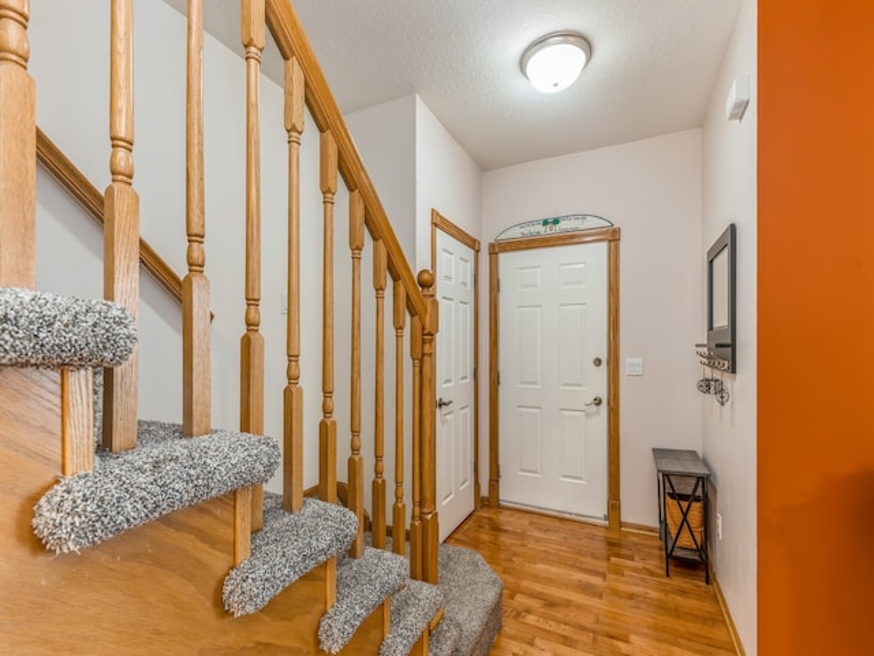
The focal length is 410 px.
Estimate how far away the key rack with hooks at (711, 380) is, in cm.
217.0
